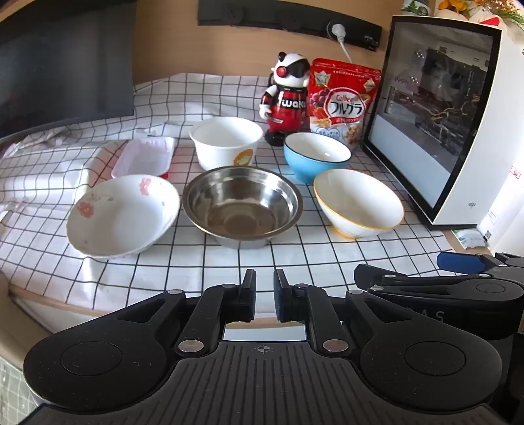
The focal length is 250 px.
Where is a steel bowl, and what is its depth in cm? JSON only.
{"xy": [242, 205], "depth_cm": 40.8}
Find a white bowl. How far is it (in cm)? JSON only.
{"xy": [121, 217], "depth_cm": 36.0}
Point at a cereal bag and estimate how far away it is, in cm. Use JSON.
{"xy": [343, 90], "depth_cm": 53.1}
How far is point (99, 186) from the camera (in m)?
0.354
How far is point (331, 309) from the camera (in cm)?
8.0
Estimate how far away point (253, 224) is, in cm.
38.3
